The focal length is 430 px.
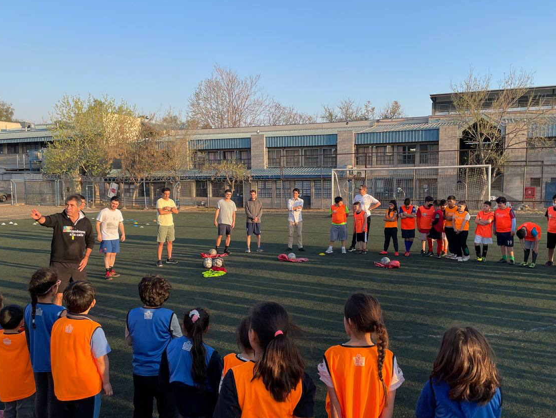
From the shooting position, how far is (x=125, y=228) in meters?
20.2

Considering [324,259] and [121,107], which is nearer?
[324,259]

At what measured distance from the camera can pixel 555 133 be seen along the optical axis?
102ft

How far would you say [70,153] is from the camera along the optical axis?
1468 inches

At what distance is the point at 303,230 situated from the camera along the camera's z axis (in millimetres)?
18549

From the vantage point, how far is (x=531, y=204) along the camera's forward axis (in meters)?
28.9

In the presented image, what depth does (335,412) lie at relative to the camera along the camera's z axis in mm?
2529

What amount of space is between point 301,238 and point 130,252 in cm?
531

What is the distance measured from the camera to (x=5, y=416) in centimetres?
380

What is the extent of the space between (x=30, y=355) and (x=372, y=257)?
9.47m

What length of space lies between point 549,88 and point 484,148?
13.4 m

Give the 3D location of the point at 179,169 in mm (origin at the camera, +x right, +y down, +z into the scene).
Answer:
(-8667, -3426, 37880)

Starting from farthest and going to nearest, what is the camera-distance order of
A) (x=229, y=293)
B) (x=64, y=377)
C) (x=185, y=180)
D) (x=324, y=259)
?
1. (x=185, y=180)
2. (x=324, y=259)
3. (x=229, y=293)
4. (x=64, y=377)

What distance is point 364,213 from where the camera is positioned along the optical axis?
1234cm

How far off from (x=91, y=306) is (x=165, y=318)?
568mm

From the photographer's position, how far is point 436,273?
9868 mm

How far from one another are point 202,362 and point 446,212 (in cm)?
1015

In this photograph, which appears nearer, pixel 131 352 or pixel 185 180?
pixel 131 352

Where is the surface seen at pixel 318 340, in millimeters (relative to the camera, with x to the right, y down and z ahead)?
(553, 1806, 5794)

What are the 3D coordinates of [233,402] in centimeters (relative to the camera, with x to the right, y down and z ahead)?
(-23, 99, 218)

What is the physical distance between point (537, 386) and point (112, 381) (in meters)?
4.62

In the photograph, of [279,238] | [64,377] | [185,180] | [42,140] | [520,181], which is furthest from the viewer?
[42,140]

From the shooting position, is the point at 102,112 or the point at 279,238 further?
the point at 102,112
